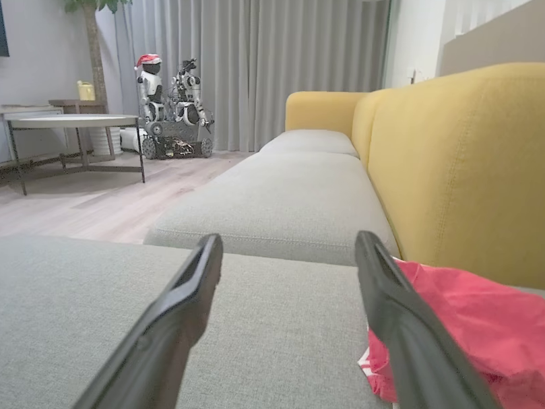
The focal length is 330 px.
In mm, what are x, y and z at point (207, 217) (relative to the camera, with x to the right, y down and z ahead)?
(-144, 29, 740)

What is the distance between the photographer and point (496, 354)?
0.21 m

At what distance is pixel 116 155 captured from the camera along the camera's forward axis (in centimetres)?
342.9

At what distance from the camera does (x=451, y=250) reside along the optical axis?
1.857ft

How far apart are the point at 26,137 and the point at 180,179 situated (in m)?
1.11

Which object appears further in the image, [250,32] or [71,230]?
[250,32]

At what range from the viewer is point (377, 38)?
340.7 cm

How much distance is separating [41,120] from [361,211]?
6.731 ft

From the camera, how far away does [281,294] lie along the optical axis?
1.277 feet

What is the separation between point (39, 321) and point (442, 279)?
400 millimetres

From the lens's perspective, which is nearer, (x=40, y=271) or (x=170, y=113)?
(x=40, y=271)

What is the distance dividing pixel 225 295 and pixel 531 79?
0.55 m

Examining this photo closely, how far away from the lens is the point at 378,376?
252 millimetres

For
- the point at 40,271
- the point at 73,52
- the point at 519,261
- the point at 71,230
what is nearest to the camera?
the point at 40,271

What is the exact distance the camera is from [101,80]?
339.9 cm

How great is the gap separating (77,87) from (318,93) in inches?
83.17

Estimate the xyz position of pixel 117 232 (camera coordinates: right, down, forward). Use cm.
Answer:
(-71.4, 12.9, 155.5)

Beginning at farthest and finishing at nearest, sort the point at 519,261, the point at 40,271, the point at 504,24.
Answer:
the point at 504,24
the point at 519,261
the point at 40,271

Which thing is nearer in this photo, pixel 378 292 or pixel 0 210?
pixel 378 292

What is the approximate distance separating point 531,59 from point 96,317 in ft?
3.69

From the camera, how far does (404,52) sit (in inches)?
98.04

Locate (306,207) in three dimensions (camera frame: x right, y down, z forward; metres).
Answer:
(0.080, 0.007, 0.780)

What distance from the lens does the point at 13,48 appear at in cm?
259.3
